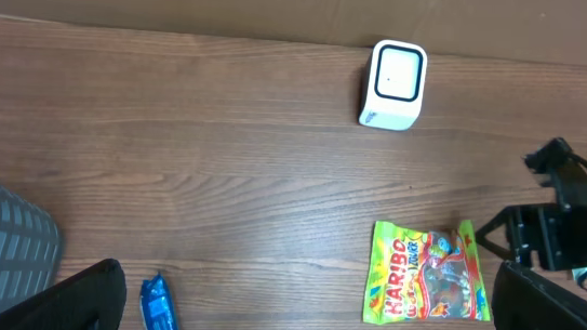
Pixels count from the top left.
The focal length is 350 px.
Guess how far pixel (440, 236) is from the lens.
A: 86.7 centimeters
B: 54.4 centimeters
B

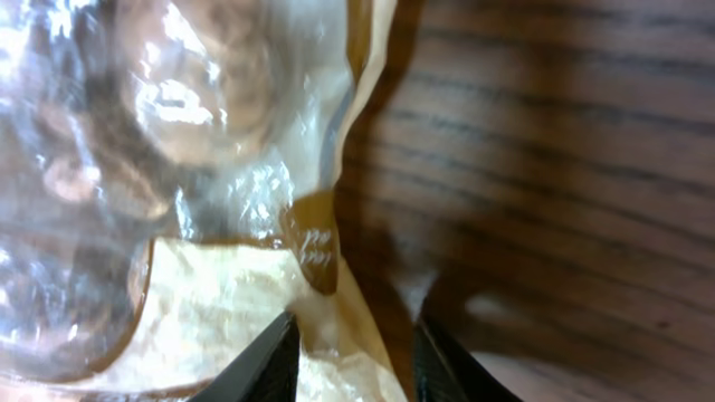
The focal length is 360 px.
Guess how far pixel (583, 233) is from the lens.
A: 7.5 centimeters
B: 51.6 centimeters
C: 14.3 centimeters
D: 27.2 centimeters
A

